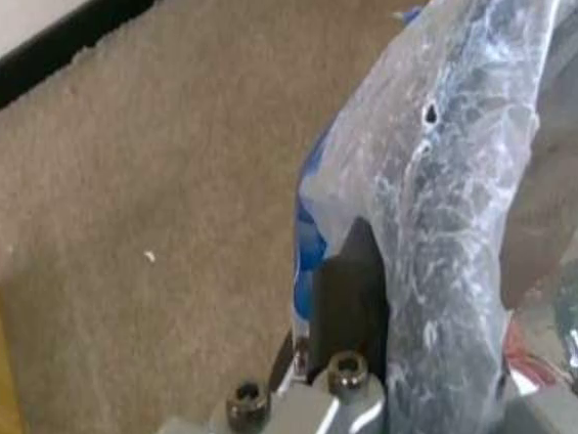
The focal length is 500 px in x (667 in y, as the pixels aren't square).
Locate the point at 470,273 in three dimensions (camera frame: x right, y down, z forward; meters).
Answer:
(0.033, 0.008, 0.088)

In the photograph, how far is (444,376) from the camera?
0.087 meters

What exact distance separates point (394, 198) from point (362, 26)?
0.647 metres

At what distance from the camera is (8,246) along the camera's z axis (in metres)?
0.662

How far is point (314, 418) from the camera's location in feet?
0.274

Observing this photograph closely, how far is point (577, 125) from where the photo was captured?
16.5cm

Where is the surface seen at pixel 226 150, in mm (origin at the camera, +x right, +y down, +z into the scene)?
(-78, -63, 657)

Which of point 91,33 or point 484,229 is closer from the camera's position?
point 484,229

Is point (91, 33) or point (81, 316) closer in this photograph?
point (81, 316)

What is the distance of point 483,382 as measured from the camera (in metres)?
0.085

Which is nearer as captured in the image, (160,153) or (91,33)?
(160,153)

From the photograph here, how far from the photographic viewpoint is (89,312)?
0.589 metres

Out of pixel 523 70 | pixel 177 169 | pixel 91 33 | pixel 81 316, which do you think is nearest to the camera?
pixel 523 70

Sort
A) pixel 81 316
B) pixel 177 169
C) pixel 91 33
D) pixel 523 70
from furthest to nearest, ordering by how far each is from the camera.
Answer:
pixel 91 33
pixel 177 169
pixel 81 316
pixel 523 70

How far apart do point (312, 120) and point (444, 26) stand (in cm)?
54.5

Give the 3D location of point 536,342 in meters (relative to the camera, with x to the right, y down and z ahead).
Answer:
(0.071, 0.027, 0.134)

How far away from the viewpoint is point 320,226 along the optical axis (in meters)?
0.137

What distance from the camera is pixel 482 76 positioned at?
0.098m

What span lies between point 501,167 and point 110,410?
0.513 metres

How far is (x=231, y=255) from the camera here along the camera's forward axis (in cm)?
58.2

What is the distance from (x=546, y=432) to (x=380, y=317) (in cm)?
3.8

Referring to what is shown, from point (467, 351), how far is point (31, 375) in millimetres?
586
